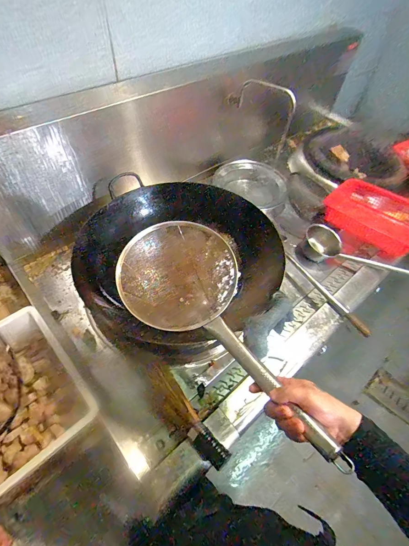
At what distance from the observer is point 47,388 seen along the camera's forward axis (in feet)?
2.31

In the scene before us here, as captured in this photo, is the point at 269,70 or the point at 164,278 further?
the point at 269,70

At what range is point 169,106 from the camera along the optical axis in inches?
45.39

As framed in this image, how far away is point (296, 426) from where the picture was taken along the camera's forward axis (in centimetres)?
40.0

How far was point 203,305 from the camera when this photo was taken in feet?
2.26

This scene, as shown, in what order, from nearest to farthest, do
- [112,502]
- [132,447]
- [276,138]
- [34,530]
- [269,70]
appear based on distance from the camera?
1. [34,530]
2. [112,502]
3. [132,447]
4. [269,70]
5. [276,138]

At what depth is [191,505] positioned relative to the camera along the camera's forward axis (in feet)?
1.82

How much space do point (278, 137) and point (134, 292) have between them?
88.0 centimetres

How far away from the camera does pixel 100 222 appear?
836mm

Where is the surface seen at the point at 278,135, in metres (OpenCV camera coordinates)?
(0.293, -0.546, 1.122)

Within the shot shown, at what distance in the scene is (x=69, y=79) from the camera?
797 mm

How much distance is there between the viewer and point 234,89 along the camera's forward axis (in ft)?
3.43

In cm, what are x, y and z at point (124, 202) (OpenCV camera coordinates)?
(-24.5, -21.8, 86.3)

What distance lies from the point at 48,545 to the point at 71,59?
3.608ft

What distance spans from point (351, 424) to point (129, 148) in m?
1.29

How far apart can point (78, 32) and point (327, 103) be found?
1.55m

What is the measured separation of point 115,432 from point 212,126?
1147 mm

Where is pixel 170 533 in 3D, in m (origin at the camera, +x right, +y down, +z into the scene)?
(-0.063, 0.487, 0.523)

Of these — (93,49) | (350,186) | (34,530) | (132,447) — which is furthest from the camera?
(350,186)

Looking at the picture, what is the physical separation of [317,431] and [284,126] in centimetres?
103.2

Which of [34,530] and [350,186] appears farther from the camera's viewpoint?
[350,186]

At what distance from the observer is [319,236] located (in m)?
1.06

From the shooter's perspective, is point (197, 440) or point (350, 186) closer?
point (197, 440)
